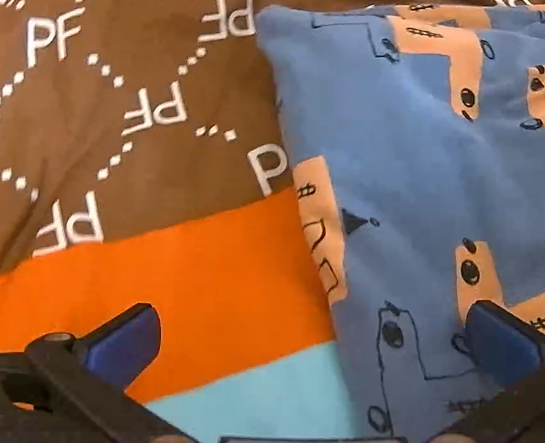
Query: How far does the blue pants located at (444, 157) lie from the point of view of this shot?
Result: 6.2 in or so.
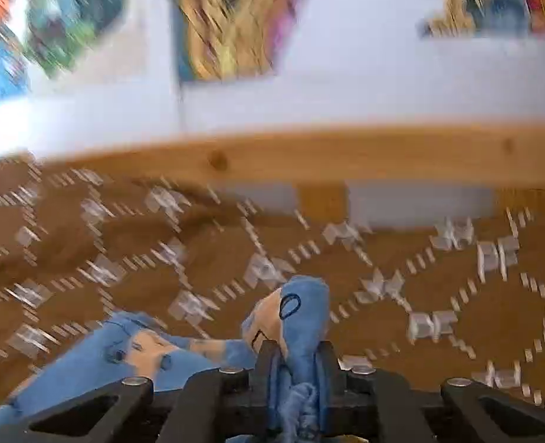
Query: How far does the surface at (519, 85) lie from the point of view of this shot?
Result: 14.5 in or so.
